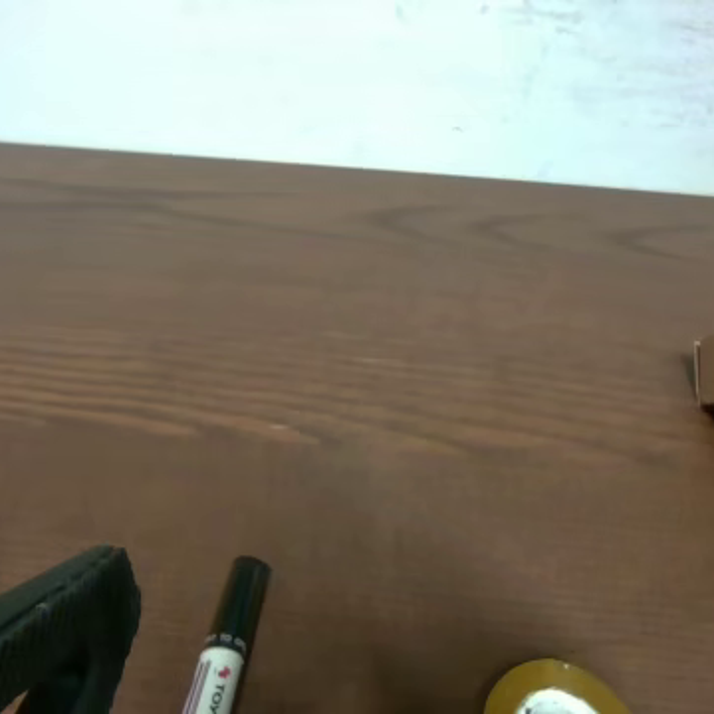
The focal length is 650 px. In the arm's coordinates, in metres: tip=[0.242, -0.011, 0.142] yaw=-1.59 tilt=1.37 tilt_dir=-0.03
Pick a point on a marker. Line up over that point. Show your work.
Marker: at (225, 655)
Where the gripper would land: below the picture
Error right in the picture ≈ -0.062 m
Error up in the picture ≈ 0.060 m
Picture right, in the arm's axes = (cos(yaw), sin(yaw)) = (cos(-1.59), sin(-1.59)) = (-0.019, -1.000)
Picture up, in the arm's axes = (-sin(yaw), cos(yaw)) = (1.000, -0.019)
Move = error right × picture right + error up × picture up = -0.062 × (-0.019, -1.000) + 0.060 × (1.000, -0.019) = (0.061, 0.061) m
Goal = tip + move = (0.242, -0.011) + (0.061, 0.061) = (0.303, 0.050) m
Distance to move = √(0.061² + 0.061²) = 0.086 m
Lined up already (within 0.02 m)? 0.086 ≥ 0.02, so no
